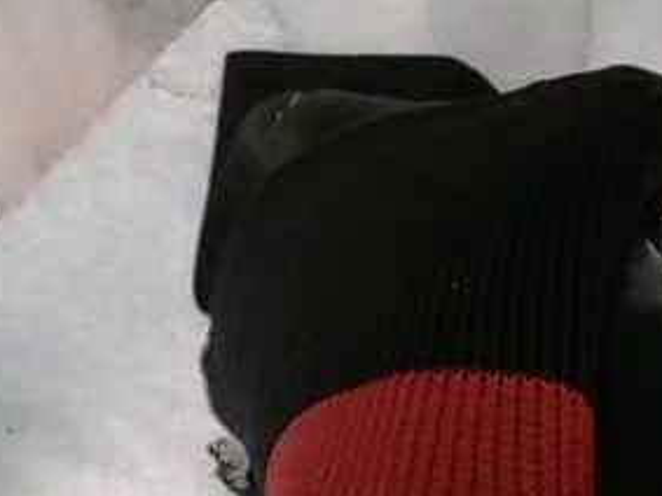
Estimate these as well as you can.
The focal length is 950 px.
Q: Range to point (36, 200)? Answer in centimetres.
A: Approx. 66.5 cm
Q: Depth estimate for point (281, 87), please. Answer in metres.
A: Approx. 0.657 m
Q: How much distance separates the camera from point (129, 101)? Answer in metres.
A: Approx. 0.665 m
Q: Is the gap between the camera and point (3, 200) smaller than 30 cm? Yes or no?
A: No
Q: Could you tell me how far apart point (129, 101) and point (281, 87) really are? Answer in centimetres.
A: Approx. 10.4 cm
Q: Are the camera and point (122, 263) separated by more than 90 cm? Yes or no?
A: No
